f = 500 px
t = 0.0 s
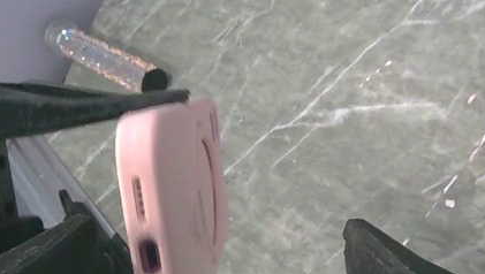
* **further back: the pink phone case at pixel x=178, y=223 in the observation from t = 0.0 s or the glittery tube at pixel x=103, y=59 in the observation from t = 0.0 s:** The glittery tube.
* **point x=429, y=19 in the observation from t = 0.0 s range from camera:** 414 mm.
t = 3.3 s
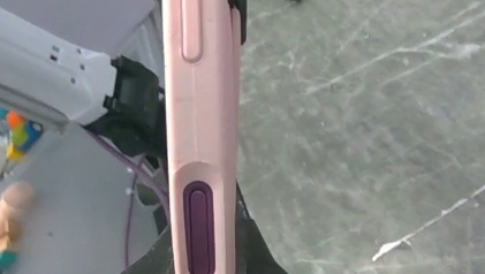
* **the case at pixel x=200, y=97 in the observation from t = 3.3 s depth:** 86 mm.
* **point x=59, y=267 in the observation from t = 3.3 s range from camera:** 734 mm.
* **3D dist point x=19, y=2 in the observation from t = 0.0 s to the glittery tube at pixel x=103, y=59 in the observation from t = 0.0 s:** 151 mm.
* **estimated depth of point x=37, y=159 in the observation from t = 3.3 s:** 917 mm.
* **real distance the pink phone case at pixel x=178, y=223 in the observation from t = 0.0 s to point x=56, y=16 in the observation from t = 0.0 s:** 634 mm.
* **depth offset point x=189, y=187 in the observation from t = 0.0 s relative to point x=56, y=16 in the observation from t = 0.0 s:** -546 mm.
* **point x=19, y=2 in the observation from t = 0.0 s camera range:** 651 mm.
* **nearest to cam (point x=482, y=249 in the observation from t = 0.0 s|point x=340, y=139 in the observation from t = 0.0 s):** Point x=482, y=249 in the observation from t = 0.0 s.
